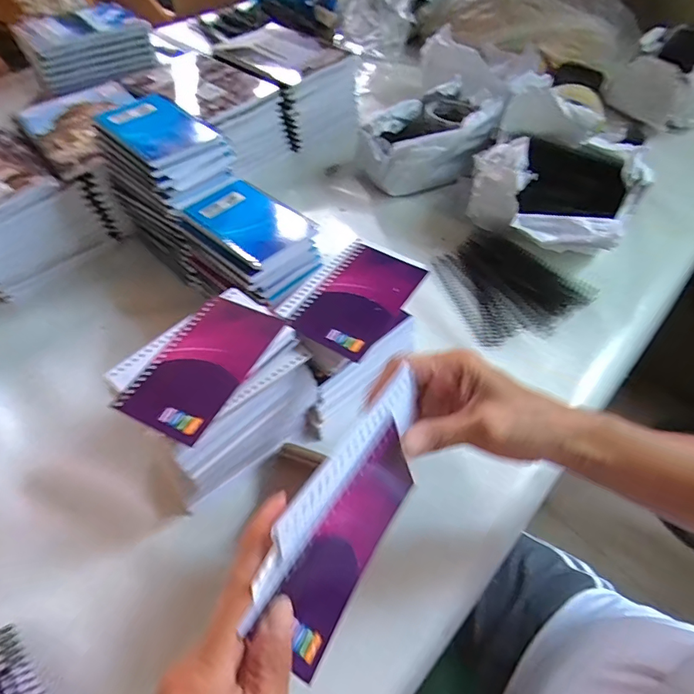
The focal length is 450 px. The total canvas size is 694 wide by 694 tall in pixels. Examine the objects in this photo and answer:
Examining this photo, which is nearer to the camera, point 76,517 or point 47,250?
point 76,517

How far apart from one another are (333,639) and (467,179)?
61.4 centimetres

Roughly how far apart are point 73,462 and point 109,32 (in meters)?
0.819

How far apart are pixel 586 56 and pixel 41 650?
119.0 cm

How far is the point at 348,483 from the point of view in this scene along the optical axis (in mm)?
237

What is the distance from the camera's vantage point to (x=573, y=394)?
489mm

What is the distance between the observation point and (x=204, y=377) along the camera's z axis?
34.9cm

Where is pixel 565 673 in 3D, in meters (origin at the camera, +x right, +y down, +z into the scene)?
(0.183, 0.274, 0.374)

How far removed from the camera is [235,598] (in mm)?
195

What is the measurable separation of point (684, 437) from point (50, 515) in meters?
0.525

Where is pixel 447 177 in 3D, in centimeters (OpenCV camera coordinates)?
(15.4, -26.2, 68.8)

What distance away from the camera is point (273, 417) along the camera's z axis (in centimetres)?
39.5

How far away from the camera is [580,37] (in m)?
0.865

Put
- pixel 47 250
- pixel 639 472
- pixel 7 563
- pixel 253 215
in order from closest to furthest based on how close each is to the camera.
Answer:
pixel 639 472 < pixel 7 563 < pixel 253 215 < pixel 47 250

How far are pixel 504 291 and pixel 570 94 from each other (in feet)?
0.991

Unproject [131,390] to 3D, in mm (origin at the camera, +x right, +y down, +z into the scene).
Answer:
(-166, 33, 344)

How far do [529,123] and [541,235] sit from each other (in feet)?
0.728

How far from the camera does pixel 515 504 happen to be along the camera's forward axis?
1.299 ft

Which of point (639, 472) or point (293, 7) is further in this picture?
point (293, 7)

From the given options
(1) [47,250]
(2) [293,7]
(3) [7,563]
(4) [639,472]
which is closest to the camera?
(4) [639,472]

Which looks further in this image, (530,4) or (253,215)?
(530,4)

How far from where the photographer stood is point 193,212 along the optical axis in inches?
19.24

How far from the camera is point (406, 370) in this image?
28.1 cm
